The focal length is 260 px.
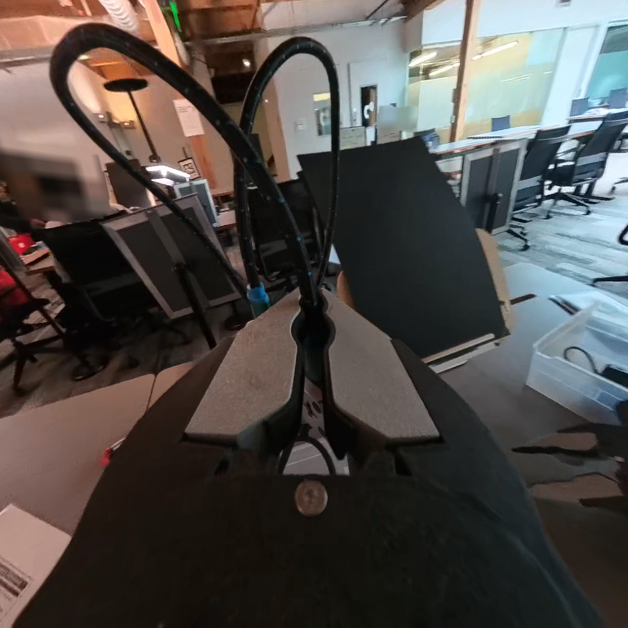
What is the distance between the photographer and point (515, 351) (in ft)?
1.950

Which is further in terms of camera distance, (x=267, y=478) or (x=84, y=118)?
(x=84, y=118)

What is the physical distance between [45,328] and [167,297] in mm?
2766

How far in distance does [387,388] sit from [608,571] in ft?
1.588

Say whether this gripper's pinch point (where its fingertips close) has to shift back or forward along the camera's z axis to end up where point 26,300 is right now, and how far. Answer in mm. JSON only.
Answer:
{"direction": "forward", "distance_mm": 1728}

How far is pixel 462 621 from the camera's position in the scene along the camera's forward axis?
0.122 feet

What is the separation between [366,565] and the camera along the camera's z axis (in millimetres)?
42

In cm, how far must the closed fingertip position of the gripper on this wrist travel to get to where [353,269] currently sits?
32.2

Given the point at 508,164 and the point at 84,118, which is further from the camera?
the point at 508,164

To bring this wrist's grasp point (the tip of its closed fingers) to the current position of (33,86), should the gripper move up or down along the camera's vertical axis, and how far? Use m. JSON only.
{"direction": "up", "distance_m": 3.529}

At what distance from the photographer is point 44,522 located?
1.436 ft

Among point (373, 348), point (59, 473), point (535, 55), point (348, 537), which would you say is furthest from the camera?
point (535, 55)

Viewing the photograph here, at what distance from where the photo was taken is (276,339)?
0.094m

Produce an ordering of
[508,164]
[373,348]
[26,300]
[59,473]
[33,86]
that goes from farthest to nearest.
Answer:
1. [33,86]
2. [26,300]
3. [508,164]
4. [59,473]
5. [373,348]

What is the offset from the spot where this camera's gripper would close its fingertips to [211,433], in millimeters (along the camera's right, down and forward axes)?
(-25, 45, -87)

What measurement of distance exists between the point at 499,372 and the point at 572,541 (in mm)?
286

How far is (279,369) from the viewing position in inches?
3.24

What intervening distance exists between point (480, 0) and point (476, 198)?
5.863m

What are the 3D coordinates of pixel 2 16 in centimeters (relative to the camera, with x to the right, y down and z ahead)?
(-406.3, -387.9, 344.0)

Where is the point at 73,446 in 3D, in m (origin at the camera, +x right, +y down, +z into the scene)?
(-0.504, 0.278, 0.552)

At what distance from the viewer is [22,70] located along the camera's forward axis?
13.170 feet

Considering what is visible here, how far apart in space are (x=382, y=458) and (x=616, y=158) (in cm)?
700.7

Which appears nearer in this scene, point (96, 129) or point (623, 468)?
point (96, 129)

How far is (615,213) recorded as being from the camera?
2.968m

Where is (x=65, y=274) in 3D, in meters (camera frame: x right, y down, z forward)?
(-1.569, -0.249, 1.664)

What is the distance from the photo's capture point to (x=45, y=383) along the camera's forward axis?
189.9 centimetres

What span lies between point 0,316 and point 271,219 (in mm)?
1910
